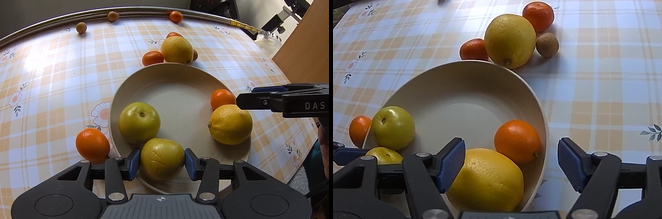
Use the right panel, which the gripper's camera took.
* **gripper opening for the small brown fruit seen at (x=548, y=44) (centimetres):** 2.4
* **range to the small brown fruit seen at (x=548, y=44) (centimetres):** 26.3
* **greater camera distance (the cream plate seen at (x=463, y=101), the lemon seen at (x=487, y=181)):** cream plate
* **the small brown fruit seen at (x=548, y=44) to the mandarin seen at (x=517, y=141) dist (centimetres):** 11.6
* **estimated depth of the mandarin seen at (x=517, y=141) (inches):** 7.5
